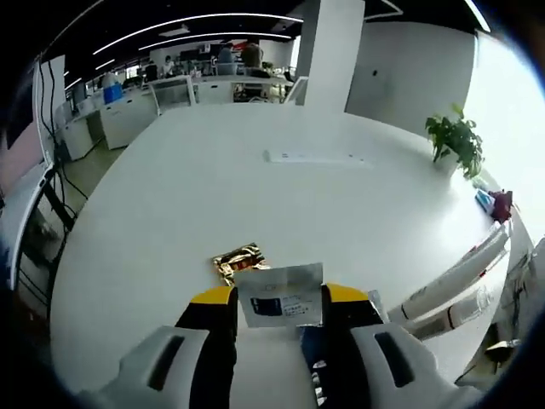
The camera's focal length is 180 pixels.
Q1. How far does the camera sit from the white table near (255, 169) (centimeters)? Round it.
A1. 37 cm

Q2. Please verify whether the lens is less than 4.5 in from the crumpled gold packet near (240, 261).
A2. No

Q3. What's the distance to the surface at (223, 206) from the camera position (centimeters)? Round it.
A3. 28 cm

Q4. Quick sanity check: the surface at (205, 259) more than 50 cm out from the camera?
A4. No

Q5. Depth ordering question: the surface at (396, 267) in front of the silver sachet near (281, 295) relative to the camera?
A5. No

